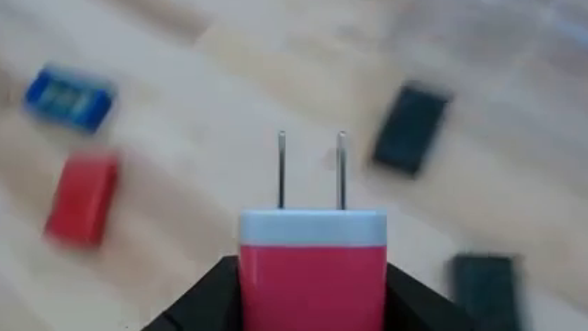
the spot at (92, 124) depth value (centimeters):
33.7
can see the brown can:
No.
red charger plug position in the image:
(314, 296)
